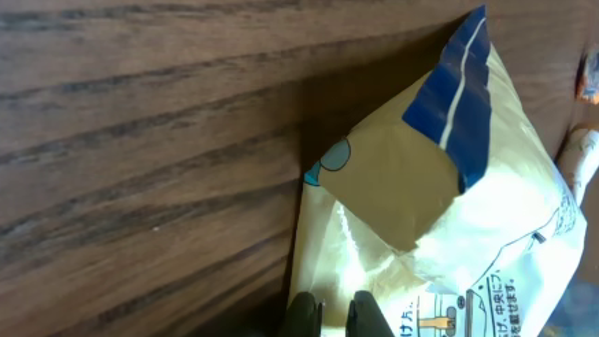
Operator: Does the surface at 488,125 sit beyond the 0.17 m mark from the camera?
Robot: no
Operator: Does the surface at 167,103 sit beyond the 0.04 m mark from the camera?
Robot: yes
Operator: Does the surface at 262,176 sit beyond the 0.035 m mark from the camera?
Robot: yes
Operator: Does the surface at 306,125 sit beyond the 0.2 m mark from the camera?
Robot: no
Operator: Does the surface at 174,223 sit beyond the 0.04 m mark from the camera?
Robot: yes
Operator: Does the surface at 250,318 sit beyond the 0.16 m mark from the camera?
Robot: no
